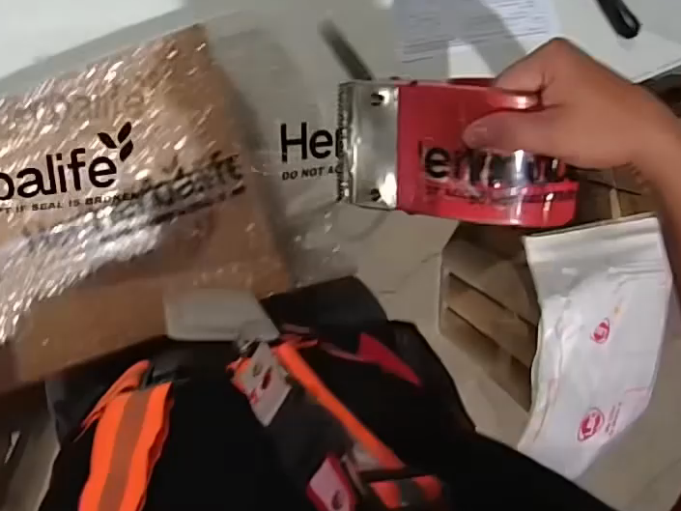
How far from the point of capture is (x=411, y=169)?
354 mm

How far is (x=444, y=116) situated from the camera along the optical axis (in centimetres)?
33.6

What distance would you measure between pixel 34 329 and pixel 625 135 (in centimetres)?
43.6

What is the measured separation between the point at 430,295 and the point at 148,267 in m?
1.14

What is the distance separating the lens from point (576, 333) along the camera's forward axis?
0.97m

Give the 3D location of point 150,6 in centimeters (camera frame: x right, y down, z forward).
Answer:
(-17.1, -23.9, 50.7)

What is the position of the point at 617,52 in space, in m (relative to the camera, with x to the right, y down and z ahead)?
(0.366, -0.251, 0.670)

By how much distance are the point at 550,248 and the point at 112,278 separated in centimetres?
79.7

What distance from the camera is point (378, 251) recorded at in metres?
1.48

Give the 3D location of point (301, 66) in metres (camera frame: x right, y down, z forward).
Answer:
(-0.033, -0.181, 0.551)

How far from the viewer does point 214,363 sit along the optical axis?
1.190 ft

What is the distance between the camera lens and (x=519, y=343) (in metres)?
1.10

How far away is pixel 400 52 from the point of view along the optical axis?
582 mm

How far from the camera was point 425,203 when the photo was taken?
1.172 ft

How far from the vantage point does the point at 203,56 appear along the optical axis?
422 mm
